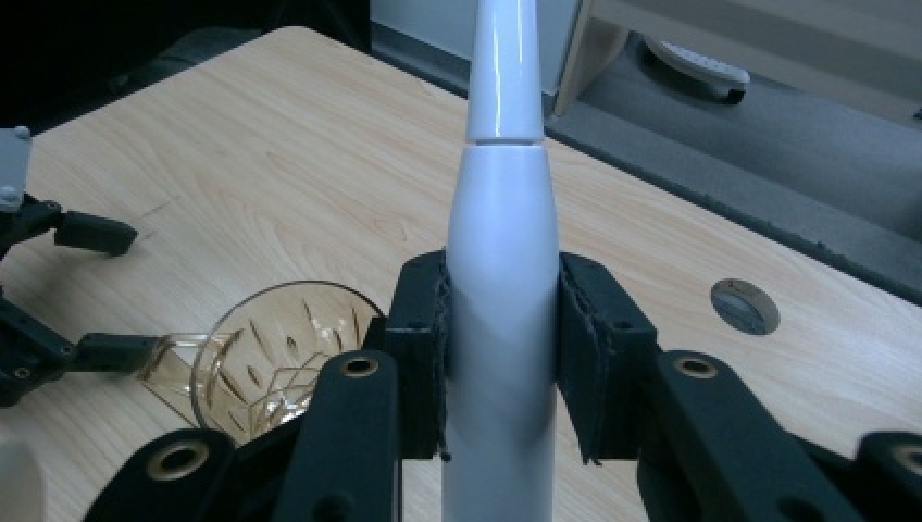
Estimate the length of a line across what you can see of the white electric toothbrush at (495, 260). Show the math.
True size ≈ 2.2 cm
Edge pixels: (446, 260), (557, 262)
Apparent size = √((557 - 446)² + (262 - 260)²) = 111 px
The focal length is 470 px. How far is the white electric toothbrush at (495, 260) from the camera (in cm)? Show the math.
Depth = focal length × true size / apparent size = 470 × 2.2 / 111 = 9.3 cm
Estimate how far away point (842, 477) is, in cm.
6.1
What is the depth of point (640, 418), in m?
0.08
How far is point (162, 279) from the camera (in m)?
0.31
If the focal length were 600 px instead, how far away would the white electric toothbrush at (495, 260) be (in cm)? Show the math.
Depth = focal length × true size / apparent size = 600 × 2.2 / 111 = 11.9 cm
